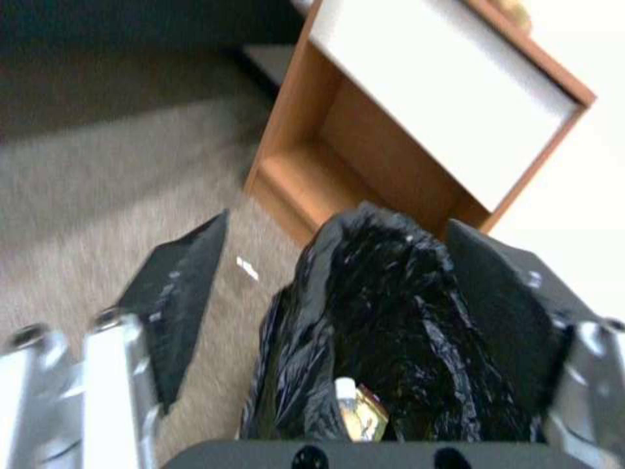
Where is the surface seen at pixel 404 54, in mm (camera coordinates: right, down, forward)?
(138, -200, 474)

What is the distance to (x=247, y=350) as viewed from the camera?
0.470 metres

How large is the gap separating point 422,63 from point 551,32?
0.468 meters

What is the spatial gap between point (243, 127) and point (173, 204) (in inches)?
12.67

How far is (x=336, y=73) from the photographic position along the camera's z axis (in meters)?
0.751

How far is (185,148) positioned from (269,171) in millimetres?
184

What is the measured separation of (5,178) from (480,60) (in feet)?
2.186

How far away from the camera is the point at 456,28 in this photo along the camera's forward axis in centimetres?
43.9

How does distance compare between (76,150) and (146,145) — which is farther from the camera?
(146,145)

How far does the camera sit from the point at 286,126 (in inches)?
25.93

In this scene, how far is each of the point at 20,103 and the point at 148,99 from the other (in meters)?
0.223

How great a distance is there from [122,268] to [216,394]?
0.623ft

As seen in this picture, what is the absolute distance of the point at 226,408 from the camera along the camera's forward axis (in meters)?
0.409

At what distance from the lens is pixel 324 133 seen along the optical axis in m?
0.885

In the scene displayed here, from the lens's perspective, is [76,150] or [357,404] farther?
[76,150]

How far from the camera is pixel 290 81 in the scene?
22.45 inches

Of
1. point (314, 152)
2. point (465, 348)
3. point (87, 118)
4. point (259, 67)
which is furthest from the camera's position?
point (259, 67)

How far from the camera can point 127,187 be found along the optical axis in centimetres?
52.8

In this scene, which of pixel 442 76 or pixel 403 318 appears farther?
pixel 442 76

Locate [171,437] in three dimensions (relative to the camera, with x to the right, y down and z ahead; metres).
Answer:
(-0.161, 0.176, 0.360)

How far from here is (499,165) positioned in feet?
1.525

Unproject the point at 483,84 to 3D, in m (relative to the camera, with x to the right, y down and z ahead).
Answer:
(0.241, -0.156, 0.444)

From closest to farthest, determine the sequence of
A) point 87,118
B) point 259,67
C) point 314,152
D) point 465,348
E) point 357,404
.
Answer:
1. point 465,348
2. point 357,404
3. point 87,118
4. point 314,152
5. point 259,67
